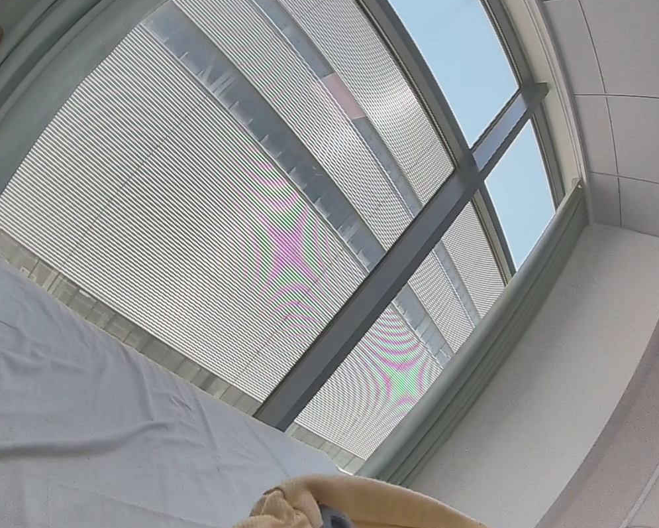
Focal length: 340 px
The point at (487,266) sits 212.0 cm from the camera.
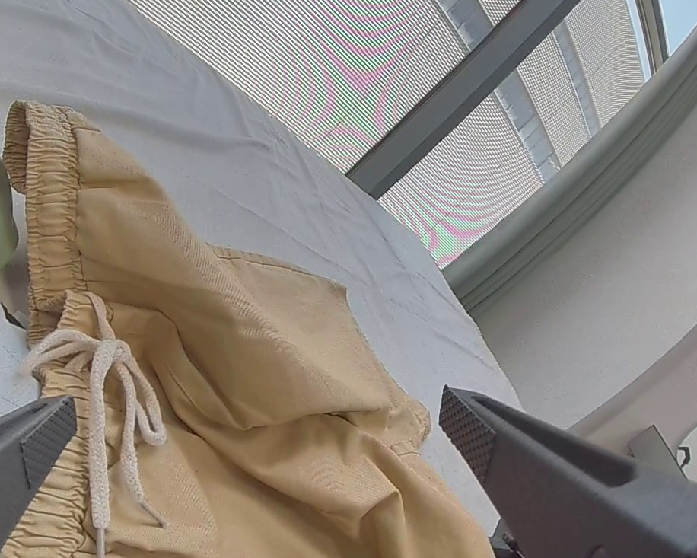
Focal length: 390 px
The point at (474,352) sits 108.6 cm from the camera.
